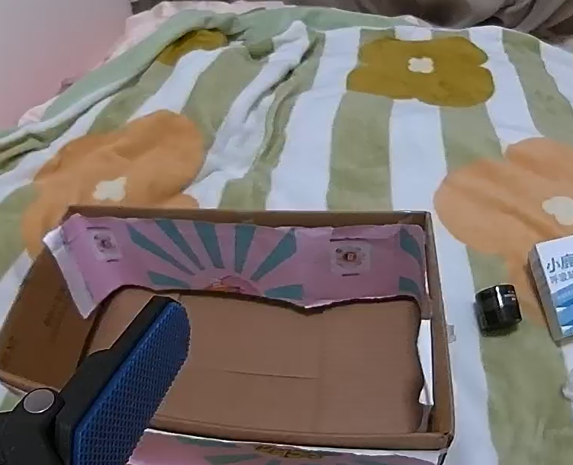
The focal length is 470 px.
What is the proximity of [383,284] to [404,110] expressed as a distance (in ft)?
1.102

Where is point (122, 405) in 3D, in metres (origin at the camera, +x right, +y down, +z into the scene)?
(-0.034, 0.035, 0.086)

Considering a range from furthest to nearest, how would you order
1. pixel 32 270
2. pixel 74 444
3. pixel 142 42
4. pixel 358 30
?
pixel 358 30, pixel 142 42, pixel 32 270, pixel 74 444

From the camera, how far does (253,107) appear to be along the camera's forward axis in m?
0.652

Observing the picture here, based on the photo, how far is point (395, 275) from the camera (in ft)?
1.203

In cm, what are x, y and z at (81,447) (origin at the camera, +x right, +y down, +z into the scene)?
(-3.8, 3.8, 7.1)

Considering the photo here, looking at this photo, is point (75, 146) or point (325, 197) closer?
point (325, 197)

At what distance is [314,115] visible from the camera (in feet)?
2.071

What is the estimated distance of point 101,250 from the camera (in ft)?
1.380

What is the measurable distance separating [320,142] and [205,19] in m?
0.362

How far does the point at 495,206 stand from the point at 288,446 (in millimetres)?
344

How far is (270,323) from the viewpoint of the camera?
15.78 inches

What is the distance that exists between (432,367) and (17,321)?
1.000 ft

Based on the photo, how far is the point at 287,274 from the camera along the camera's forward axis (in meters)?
0.377

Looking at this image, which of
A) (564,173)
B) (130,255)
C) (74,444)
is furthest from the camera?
(564,173)

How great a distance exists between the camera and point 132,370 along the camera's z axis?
0.092m

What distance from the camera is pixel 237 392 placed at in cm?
35.7

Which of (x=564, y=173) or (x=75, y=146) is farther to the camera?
(x=75, y=146)

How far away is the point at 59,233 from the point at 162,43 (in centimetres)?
44.9

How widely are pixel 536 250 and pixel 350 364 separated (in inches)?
7.22

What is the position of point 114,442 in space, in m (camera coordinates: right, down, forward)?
(-0.036, 0.042, 0.082)

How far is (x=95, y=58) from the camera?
0.941 metres

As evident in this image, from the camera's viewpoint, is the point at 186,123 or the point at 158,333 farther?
the point at 186,123
